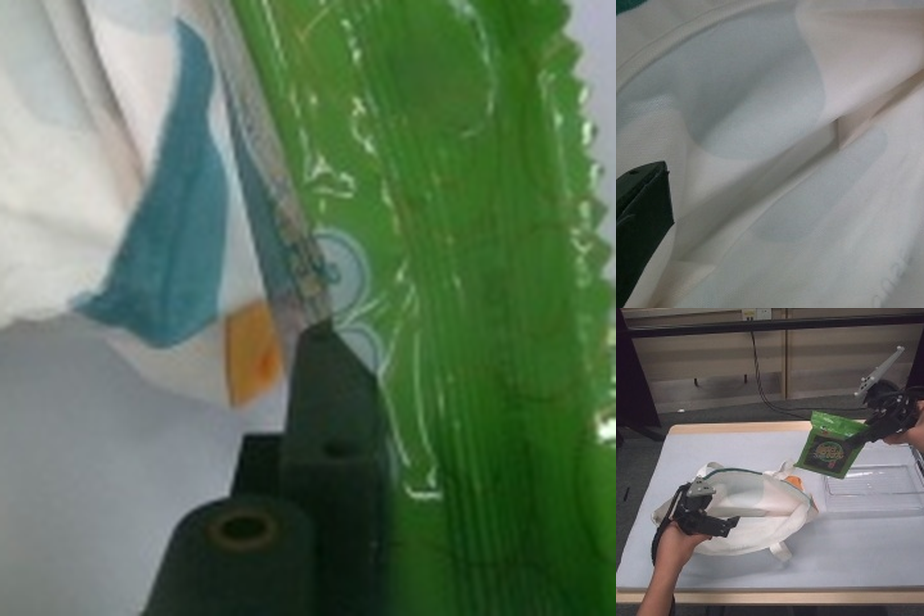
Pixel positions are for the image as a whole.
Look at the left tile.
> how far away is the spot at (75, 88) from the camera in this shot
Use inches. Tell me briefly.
13.8 inches, roughly.
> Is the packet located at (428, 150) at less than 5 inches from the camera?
yes
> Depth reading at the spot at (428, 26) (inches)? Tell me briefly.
I'd say 3.3 inches.
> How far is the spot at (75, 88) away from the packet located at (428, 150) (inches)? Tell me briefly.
The distance is about 11.5 inches.
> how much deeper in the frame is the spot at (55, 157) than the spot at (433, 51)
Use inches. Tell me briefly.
It's 10.5 inches deeper.
